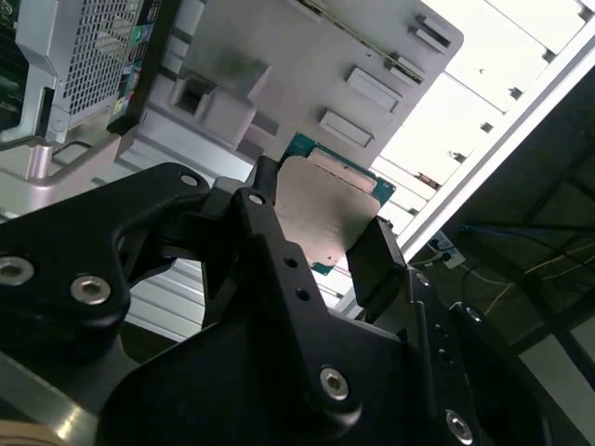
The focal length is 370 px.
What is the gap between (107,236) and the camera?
7.4cm

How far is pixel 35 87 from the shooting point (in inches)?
8.94

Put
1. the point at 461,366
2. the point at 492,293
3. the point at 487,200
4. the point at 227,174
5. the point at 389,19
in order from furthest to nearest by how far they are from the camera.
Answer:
the point at 492,293, the point at 487,200, the point at 227,174, the point at 389,19, the point at 461,366

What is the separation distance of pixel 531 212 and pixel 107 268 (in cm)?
155.9

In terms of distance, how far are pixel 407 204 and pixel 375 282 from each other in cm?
32.3

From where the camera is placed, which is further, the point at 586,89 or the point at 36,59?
the point at 586,89

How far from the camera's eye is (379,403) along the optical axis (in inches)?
2.86

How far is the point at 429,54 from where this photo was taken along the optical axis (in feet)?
1.12

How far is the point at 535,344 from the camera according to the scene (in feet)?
5.49

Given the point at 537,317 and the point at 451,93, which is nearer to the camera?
the point at 451,93

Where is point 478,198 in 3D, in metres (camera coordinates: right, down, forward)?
(0.657, -0.079, 1.321)

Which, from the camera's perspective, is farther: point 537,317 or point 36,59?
point 537,317

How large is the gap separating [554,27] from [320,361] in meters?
0.41

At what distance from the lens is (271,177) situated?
0.441 feet

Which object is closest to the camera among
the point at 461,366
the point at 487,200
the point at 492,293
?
the point at 461,366

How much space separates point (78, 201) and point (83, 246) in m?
0.01

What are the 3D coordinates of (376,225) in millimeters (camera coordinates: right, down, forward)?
(33, 2, 149)

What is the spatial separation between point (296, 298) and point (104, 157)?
31.4cm

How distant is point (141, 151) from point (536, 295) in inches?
60.15

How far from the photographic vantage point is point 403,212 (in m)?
0.44

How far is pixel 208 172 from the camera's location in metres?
0.42

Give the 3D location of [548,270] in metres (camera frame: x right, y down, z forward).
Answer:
(1.011, 0.202, 1.457)

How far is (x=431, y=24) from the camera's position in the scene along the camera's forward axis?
0.31 m
